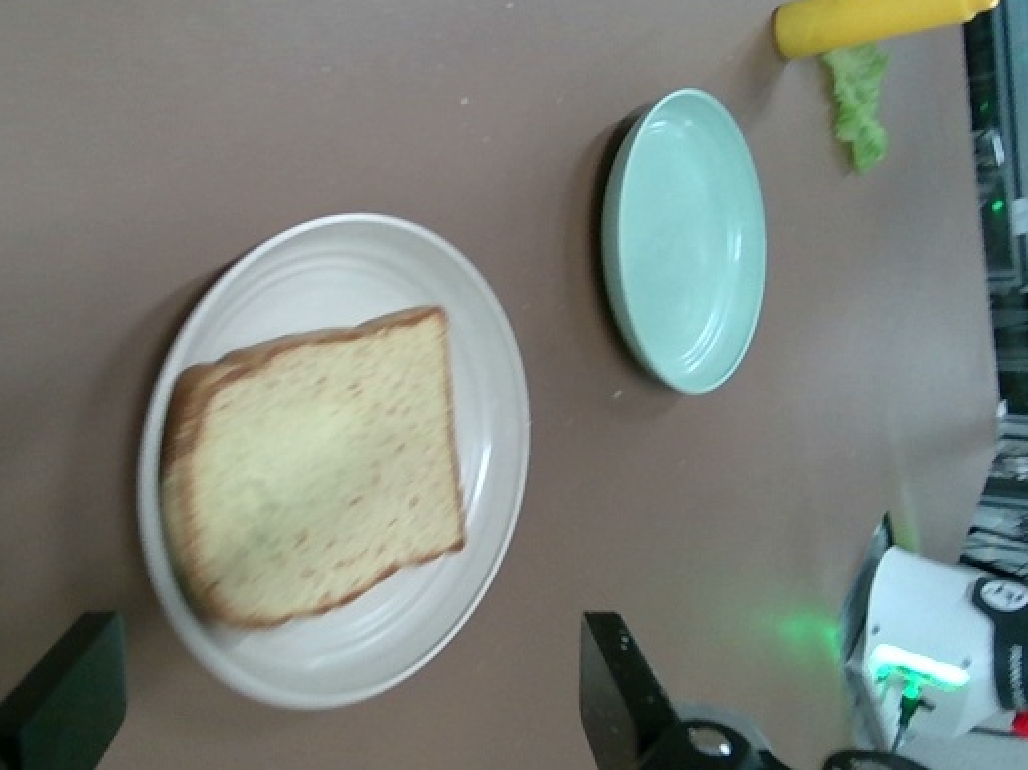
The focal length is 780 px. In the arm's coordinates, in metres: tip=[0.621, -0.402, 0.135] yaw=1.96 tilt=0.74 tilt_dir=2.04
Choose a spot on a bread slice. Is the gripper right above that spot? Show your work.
Bread slice: pixel (310, 461)
Where the gripper would land: (99, 505)
Gap right in the picture ≈ 0.078 m
Gap up in the picture ≈ 0.007 m
Picture right, in the arm's axes = (cos(yaw), sin(yaw)) = (cos(1.96), sin(1.96)) = (-0.379, 0.925)
Picture up, in the arm's axes = (-sin(yaw), cos(yaw)) = (-0.925, -0.379)
Move = gap right × picture right + gap up × picture up = 0.078 × (-0.379, 0.925) + 0.007 × (-0.925, -0.379) = (-0.036, 0.069) m
Target = tip + move = (0.621, -0.402) + (-0.036, 0.069) = (0.585, -0.333) m
Distance to move = √((-0.036)² + 0.069²) = 0.078 m
Lined up (within 0.02 m)? 0.078 ≥ 0.02, so no
